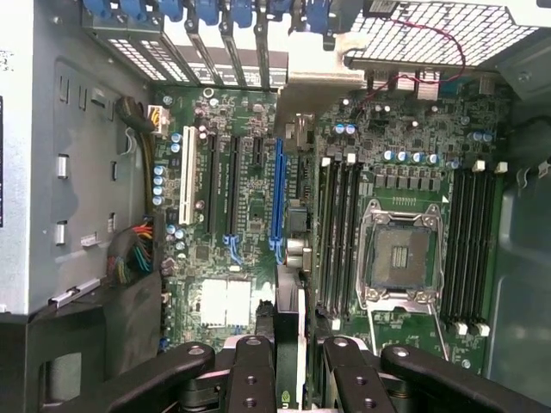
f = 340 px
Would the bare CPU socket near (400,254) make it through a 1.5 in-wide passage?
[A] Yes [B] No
B
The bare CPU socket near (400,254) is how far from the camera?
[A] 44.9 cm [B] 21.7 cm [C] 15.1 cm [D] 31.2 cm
D
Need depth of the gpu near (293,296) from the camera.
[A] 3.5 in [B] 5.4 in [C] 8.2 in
B
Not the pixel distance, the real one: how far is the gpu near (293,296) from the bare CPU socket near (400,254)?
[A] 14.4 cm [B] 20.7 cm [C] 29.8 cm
B
